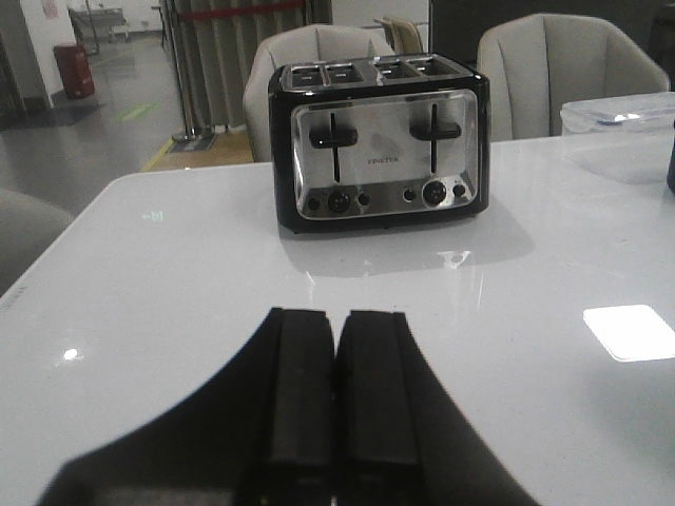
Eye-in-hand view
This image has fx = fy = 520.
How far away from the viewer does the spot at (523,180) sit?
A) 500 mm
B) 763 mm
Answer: B)
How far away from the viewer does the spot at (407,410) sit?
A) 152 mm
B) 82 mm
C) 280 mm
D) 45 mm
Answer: B)
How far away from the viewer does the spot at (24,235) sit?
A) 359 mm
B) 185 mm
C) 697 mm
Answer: C)
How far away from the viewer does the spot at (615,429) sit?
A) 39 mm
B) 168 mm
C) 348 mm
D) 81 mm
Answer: C)
